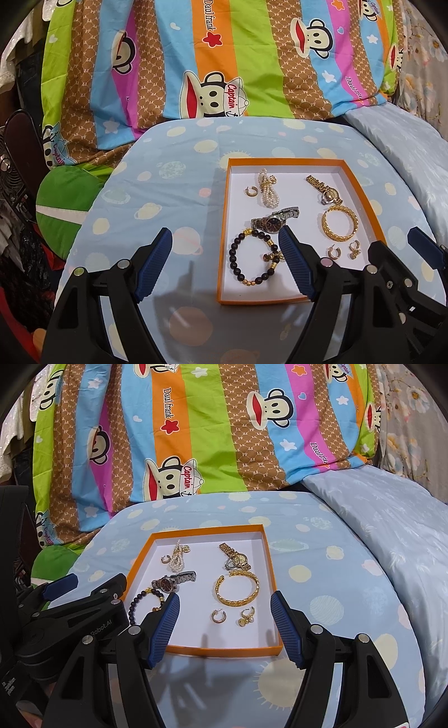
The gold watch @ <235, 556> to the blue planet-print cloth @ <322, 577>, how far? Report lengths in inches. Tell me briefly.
Around 5.4 inches, point to point.
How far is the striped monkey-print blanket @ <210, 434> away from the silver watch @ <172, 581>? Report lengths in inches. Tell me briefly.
Just about 20.8 inches.
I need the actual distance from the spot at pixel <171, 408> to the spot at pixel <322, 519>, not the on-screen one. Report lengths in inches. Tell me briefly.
Roughly 25.1 inches.
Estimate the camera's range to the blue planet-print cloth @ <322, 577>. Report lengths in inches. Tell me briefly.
Looks like 8.9 inches.
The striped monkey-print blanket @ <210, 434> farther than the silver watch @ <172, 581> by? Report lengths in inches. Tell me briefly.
It's 10.7 inches deeper.
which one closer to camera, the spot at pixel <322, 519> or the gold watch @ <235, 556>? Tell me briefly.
It looks like the gold watch @ <235, 556> is nearer.
